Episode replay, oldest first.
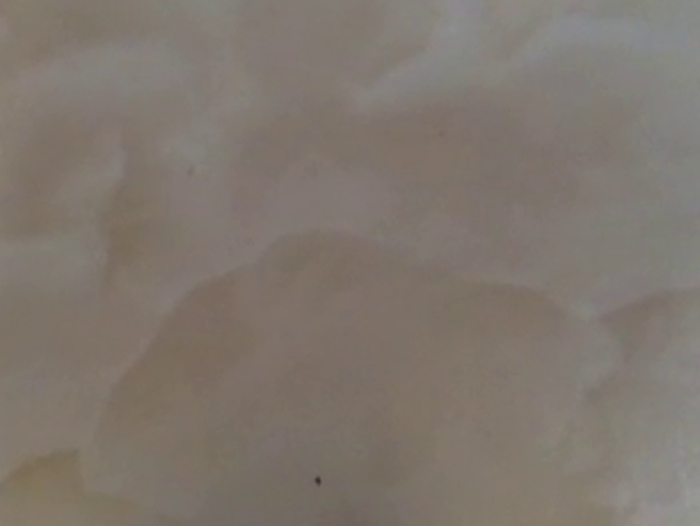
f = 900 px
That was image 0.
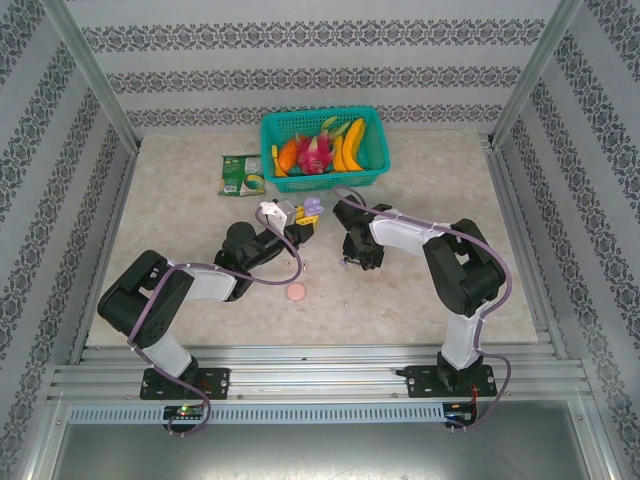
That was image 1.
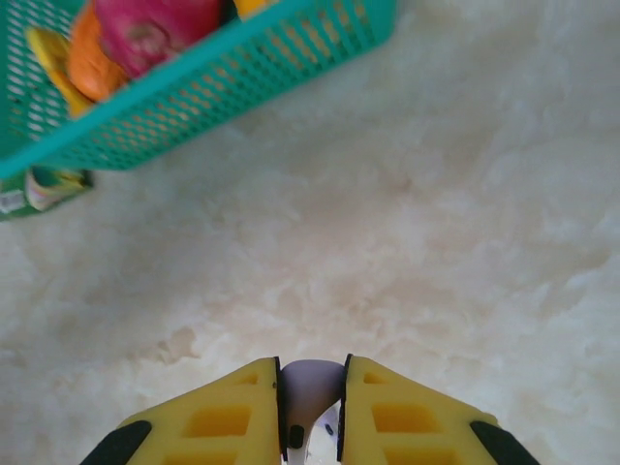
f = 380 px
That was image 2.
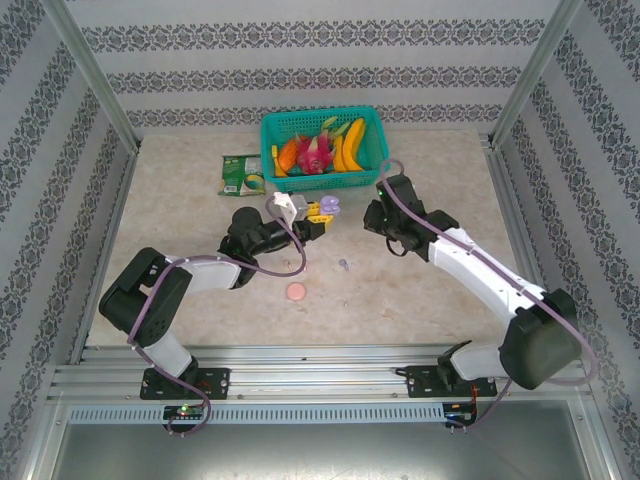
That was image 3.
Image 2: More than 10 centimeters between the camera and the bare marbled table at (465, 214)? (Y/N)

Y

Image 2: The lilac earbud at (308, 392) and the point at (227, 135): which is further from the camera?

the point at (227, 135)

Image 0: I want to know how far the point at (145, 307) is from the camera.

8.2 centimeters

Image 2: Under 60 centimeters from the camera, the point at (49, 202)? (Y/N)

Y

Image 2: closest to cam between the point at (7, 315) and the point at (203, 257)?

the point at (203, 257)

